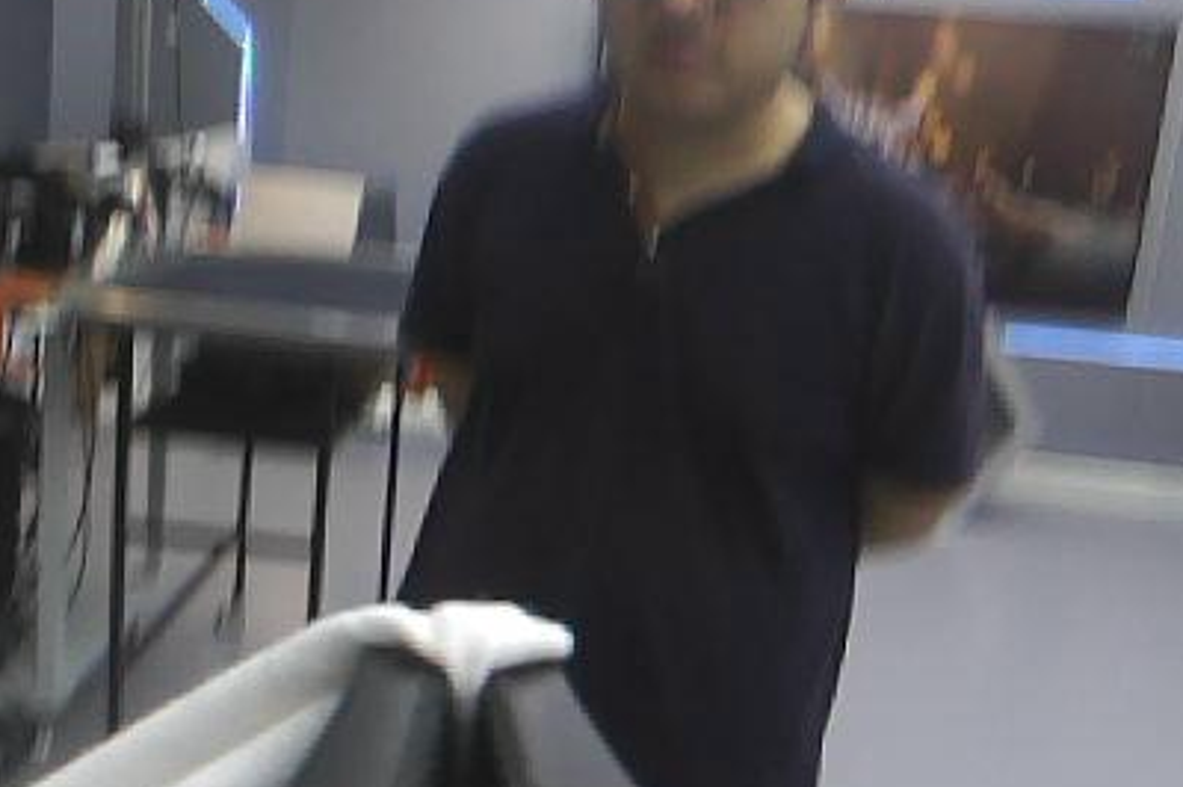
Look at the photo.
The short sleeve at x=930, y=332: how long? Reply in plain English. I'd say 19.0 centimeters.
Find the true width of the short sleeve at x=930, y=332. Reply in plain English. Just about 7.2 centimeters.
